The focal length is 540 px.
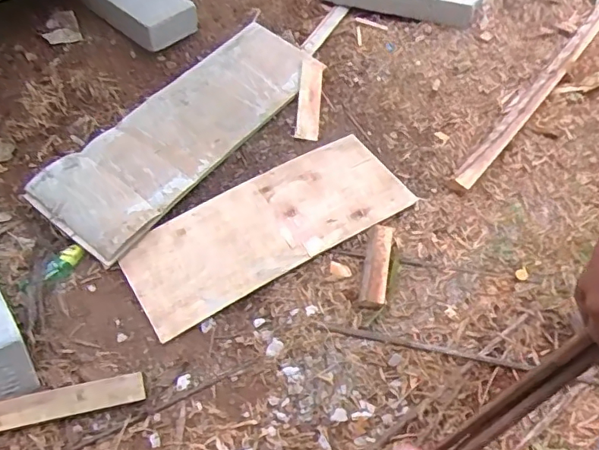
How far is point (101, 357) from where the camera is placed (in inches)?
45.11

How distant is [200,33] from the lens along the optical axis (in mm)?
1727

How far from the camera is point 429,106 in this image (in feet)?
5.275

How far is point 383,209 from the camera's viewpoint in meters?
1.363

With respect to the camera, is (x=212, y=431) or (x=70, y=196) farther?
(x=70, y=196)

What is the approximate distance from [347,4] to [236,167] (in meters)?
0.814

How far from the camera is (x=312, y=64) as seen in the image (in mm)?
1614

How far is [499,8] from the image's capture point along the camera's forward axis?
1.895 metres

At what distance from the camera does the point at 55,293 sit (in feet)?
3.968

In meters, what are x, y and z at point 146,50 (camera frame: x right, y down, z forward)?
(-0.469, -0.533, 1.656)

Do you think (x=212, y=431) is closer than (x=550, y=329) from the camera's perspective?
Yes

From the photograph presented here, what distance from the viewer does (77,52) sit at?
160.7cm

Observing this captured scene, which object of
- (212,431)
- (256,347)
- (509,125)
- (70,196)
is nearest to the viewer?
(212,431)

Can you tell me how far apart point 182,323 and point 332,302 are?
13.37 inches

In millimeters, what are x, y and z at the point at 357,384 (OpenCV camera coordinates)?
(120, 330, 1123)

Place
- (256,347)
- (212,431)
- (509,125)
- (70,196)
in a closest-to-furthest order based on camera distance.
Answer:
(212,431) < (256,347) < (70,196) < (509,125)

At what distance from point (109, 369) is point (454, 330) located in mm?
740

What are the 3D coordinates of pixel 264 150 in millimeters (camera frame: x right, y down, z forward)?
(-94, -202, 1464)

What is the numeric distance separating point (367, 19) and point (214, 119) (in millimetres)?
725

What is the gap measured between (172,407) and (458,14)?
1559 mm

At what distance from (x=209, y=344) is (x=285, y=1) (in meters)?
1.260

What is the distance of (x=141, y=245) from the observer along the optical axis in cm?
130.7

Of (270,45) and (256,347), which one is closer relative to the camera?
(256,347)
